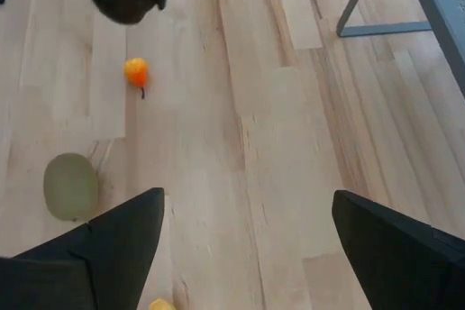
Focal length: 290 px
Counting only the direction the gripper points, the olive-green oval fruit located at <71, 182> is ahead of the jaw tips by 6.6 in.
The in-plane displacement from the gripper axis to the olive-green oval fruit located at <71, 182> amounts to 6.6 in left and 3.1 in down.
